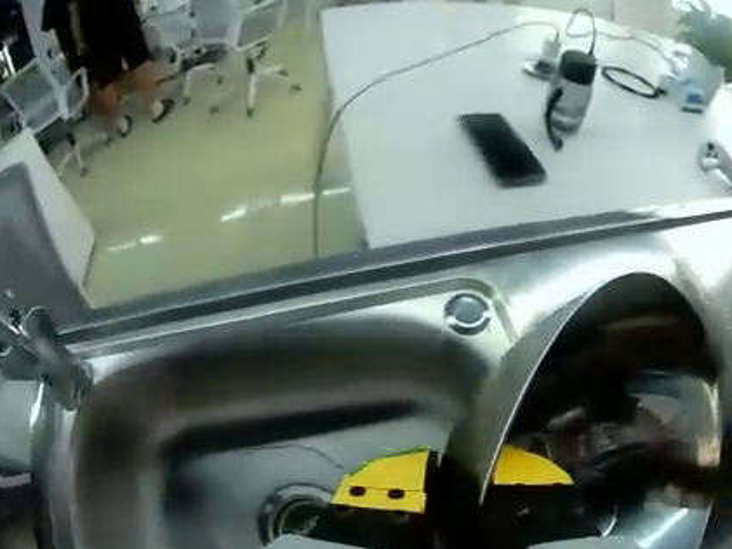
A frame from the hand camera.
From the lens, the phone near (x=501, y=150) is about 0.470m away.
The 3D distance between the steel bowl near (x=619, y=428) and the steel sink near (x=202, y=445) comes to 0.356m.
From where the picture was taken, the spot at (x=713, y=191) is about 0.423m away.
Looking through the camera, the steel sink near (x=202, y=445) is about 0.315m away.
